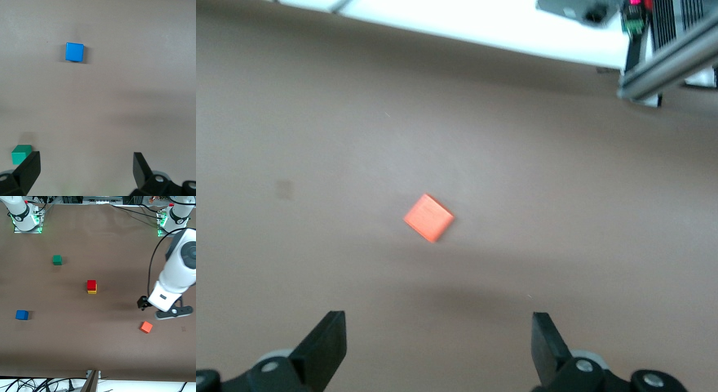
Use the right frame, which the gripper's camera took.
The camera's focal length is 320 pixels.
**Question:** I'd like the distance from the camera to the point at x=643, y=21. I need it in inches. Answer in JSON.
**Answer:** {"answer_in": 20.0}

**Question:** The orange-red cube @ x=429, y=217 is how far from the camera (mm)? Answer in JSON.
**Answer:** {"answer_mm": 443}

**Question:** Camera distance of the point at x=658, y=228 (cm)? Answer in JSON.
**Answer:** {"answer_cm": 50.3}

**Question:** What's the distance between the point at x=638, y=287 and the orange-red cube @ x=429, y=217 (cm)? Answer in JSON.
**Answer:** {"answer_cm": 35.3}

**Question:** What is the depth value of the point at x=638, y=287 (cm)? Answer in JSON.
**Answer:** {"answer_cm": 50.2}

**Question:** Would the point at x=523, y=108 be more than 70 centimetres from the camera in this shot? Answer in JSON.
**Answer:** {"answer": false}

